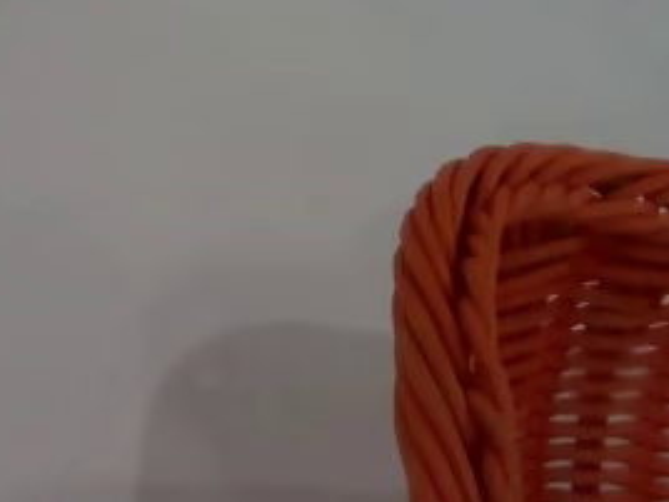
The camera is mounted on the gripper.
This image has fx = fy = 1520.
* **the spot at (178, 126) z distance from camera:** 40.3 cm
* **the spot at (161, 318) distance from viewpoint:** 36.6 cm
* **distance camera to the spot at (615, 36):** 45.5 cm
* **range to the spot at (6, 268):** 36.5 cm
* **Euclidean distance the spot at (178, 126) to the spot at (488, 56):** 9.6 cm
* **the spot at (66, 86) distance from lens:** 40.4 cm
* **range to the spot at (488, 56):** 44.1 cm
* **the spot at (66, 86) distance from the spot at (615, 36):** 16.3 cm
